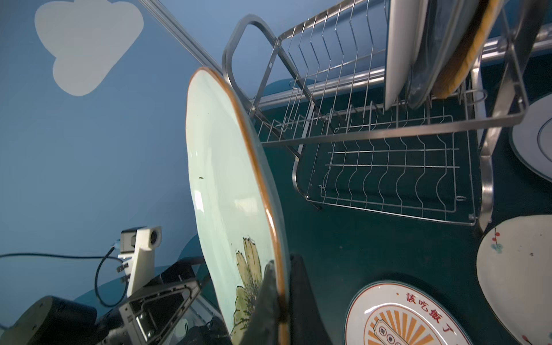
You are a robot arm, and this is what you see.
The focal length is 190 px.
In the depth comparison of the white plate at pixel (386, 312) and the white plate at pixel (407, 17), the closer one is the white plate at pixel (407, 17).
